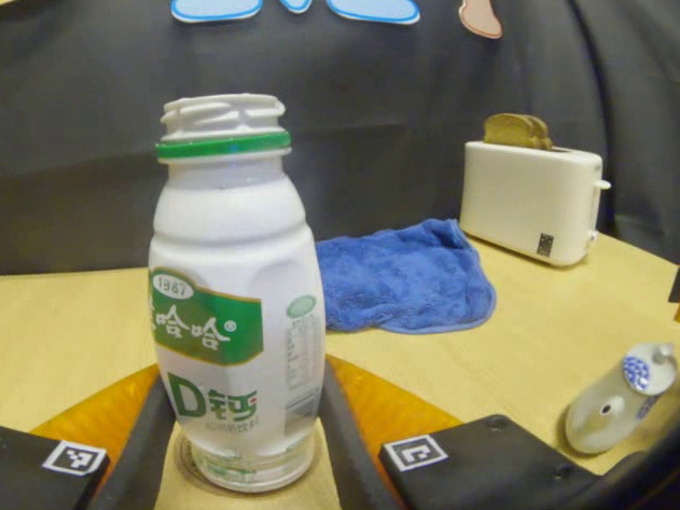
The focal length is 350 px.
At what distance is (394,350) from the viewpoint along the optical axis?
0.300 metres

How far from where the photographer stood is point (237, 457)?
107 mm

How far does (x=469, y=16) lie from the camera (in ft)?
1.517

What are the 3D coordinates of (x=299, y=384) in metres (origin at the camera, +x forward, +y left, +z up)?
(0.106, 0.011, -0.048)

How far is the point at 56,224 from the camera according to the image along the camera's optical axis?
1.081 feet

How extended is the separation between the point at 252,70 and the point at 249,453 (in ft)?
1.411

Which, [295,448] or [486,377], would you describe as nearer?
[295,448]

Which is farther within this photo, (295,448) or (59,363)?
(59,363)

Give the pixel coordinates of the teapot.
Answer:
[608, 416]

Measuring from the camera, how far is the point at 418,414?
0.097 meters

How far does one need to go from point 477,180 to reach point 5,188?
2.285 ft

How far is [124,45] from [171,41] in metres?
0.060

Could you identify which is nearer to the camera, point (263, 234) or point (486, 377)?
point (263, 234)

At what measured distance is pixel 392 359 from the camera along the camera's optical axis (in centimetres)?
28.9

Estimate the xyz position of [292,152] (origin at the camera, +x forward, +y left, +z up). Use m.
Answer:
(0.423, 0.057, 0.149)

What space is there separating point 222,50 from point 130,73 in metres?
0.119

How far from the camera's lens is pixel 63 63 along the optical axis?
0.810 ft

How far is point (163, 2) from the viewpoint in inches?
10.63

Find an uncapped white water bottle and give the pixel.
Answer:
(236, 302)
